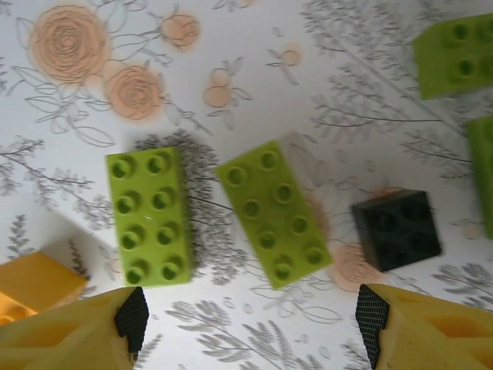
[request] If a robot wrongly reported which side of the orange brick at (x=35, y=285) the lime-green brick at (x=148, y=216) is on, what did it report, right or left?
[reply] left
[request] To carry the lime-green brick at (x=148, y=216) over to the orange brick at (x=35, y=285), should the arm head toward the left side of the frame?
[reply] yes
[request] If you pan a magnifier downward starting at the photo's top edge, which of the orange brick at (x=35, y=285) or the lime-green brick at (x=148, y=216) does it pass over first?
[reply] the lime-green brick
